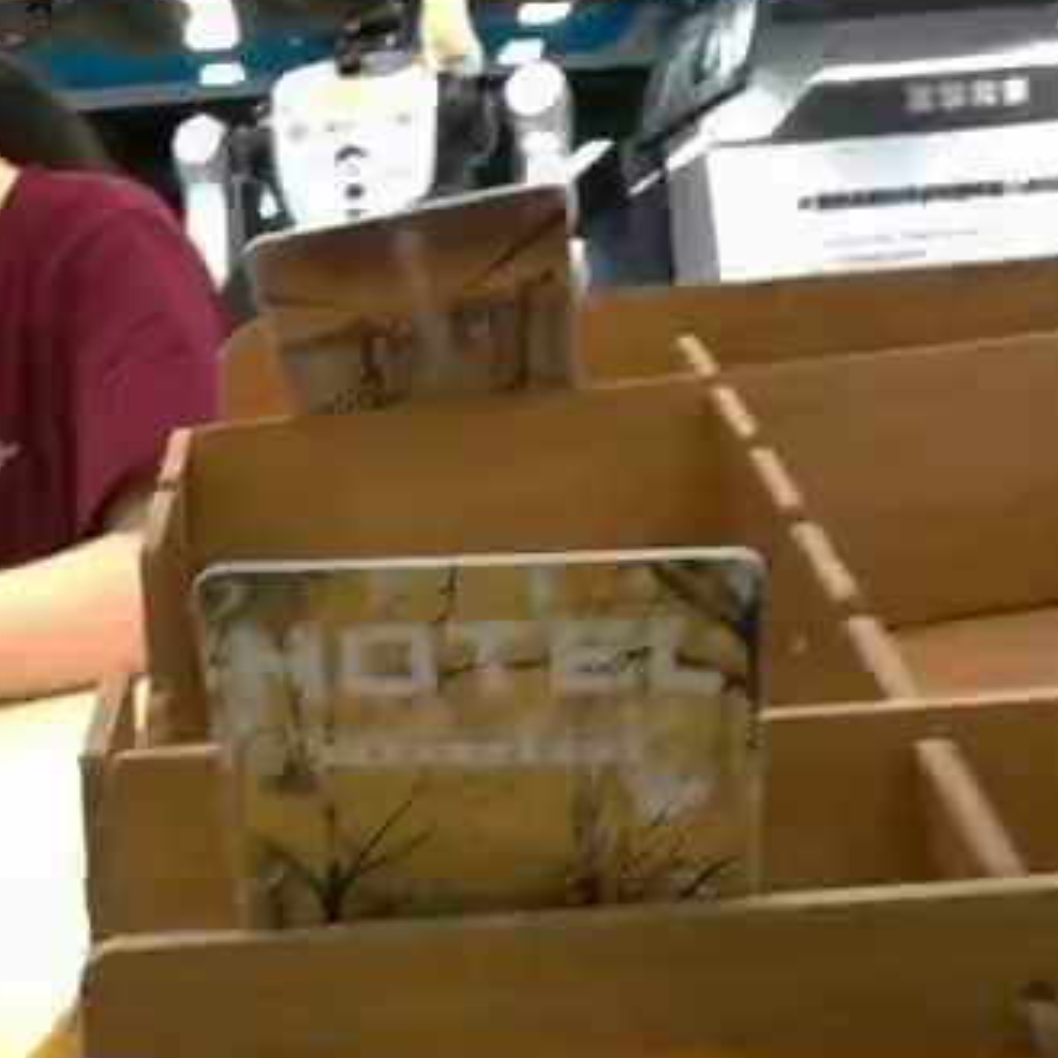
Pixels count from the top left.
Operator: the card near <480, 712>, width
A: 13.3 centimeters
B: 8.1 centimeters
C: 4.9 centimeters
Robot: C
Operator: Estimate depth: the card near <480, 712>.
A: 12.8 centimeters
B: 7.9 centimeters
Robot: A
